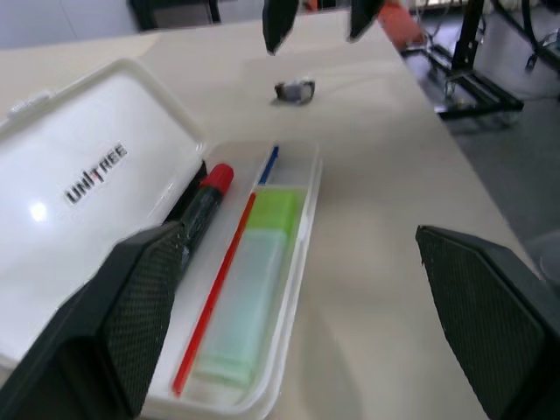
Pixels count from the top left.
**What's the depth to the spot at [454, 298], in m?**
0.081 meters.

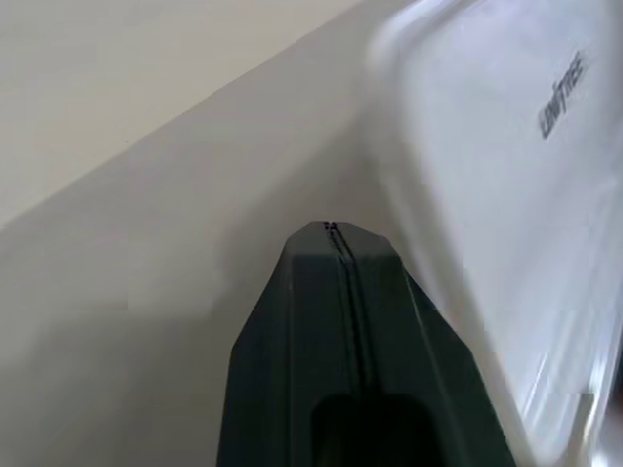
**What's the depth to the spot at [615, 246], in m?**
0.137 meters.

